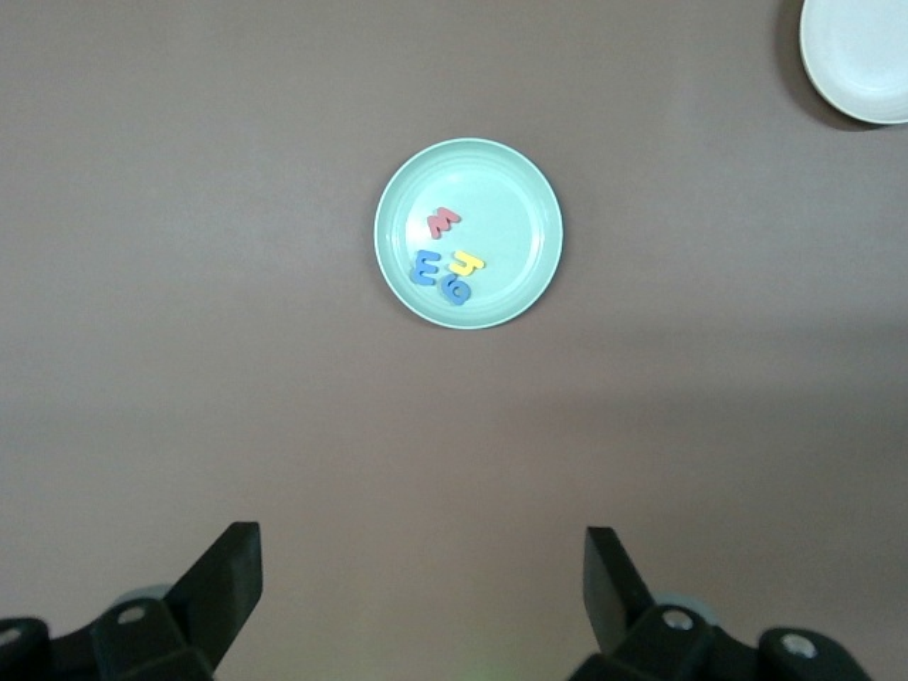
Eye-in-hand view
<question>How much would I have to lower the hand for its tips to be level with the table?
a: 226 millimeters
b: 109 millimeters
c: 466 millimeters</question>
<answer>c</answer>
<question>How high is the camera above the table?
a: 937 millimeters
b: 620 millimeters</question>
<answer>b</answer>
